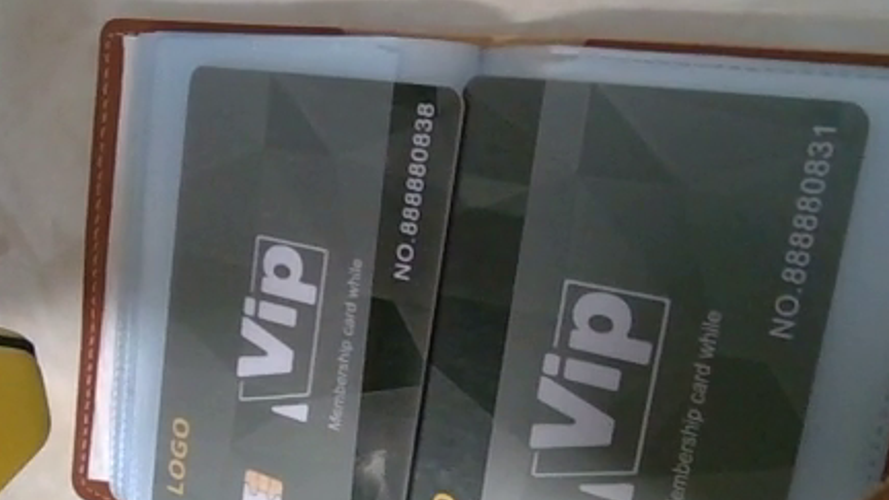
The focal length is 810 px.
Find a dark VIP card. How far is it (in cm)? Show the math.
Position in the image: (643, 252)
Edges: (439, 322), (811, 382)
Apparent size = √((811 − 439)² + (382 − 322)²) = 377 px
True size ≈ 5.1 cm
Distance from the camera = focal length × true size / apparent size = 810 × 5.1 / 377 = 11.0 cm
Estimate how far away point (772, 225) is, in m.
0.10
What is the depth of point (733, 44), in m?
0.11
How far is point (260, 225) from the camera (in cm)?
14.0
